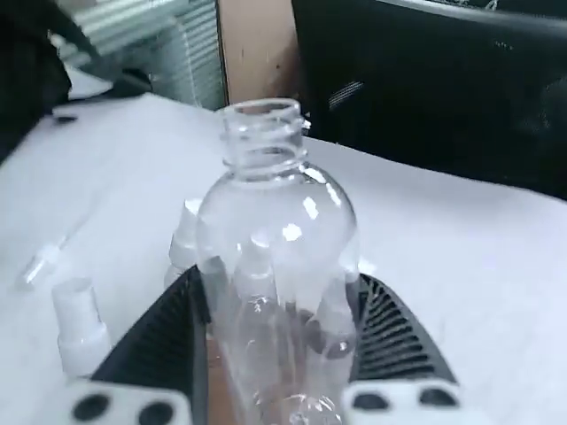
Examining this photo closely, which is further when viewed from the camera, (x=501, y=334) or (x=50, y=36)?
(x=50, y=36)

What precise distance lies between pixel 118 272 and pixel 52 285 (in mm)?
54

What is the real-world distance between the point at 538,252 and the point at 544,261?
0.011m

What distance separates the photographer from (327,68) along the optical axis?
56.5cm

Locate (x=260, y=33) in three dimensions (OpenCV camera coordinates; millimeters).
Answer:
(-94, -506, 1128)

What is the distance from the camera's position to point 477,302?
1.123ft

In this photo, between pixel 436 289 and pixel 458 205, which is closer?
pixel 436 289

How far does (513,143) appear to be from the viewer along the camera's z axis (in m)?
0.486

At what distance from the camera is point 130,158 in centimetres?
46.1

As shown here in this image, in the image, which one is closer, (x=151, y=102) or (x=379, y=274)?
(x=379, y=274)

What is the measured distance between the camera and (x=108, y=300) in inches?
13.27

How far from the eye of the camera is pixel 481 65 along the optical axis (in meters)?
0.436

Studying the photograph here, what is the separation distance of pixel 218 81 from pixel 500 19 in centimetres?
88.0

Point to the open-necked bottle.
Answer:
(275, 230)

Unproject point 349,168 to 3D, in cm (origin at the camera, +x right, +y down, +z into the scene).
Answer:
(6.5, -5.1, 46.1)

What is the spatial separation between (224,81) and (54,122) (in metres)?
0.639

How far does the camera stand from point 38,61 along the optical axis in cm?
52.5

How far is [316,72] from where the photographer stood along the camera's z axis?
0.580 metres
